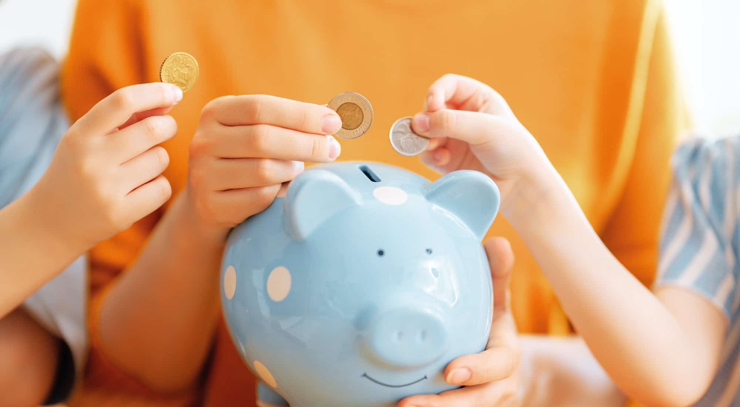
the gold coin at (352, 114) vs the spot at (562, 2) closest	The gold coin at (352, 114).
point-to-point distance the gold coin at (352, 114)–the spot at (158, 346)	218 millimeters.
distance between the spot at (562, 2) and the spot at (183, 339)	373 millimeters.
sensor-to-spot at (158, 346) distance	557 millimeters.
